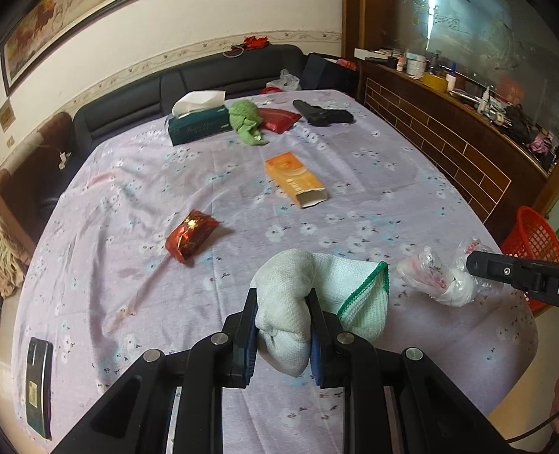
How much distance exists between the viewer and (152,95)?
3.695 ft

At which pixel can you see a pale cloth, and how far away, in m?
[284,304], 0.090 m

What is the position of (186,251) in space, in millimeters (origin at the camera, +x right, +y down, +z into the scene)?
(-109, 28, 248)

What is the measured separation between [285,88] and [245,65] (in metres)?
0.335

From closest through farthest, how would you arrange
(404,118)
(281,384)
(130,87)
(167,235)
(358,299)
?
(358,299)
(281,384)
(167,235)
(404,118)
(130,87)

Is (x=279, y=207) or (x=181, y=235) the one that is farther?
(x=279, y=207)

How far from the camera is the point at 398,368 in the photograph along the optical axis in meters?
0.060

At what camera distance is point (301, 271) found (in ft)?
0.367

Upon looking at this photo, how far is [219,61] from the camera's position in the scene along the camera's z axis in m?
1.129

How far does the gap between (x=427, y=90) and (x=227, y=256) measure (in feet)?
2.950

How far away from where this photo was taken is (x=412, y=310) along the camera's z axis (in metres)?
0.200

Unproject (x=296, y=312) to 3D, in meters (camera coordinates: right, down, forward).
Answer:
(0.007, 0.035, 0.088)

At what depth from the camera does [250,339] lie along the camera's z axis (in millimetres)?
80

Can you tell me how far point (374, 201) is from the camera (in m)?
0.307

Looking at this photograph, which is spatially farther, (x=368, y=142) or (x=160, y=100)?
(x=160, y=100)

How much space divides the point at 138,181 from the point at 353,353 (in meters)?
0.454

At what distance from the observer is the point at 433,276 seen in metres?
0.138

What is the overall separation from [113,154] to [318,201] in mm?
575
